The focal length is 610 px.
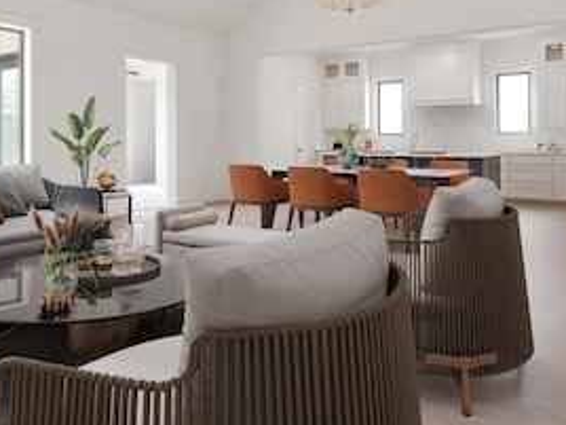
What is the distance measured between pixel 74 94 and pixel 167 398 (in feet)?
22.4

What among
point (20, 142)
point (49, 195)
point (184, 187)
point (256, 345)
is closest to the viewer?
point (256, 345)

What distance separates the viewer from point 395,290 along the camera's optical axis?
1.32 metres

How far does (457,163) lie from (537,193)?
71.1 inches

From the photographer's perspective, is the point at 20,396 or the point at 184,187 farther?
the point at 184,187

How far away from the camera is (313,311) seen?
1110mm

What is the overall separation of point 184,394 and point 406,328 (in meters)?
0.55

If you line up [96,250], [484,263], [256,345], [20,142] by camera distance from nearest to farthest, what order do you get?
1. [256,345]
2. [484,263]
3. [96,250]
4. [20,142]

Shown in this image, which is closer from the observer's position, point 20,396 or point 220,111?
point 20,396

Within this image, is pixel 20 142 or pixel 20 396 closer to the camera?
pixel 20 396

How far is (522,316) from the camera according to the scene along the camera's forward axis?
277cm

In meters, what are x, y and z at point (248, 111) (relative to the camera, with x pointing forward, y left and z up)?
(9.66, 0.61, 1.64)

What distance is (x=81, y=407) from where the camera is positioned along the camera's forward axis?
105 centimetres

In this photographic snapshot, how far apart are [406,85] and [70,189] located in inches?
280

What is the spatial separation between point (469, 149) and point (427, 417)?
8.84 m

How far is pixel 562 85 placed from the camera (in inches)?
387

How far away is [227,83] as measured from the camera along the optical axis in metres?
9.75

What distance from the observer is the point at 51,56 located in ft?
22.3

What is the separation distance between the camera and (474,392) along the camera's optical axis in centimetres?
283

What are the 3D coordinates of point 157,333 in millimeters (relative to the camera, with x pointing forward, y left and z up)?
(3186, 678, -627)

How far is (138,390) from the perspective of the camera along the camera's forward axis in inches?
40.5

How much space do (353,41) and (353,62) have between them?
271 cm

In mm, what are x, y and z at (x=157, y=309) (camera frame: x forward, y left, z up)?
(2473, 528, -394)
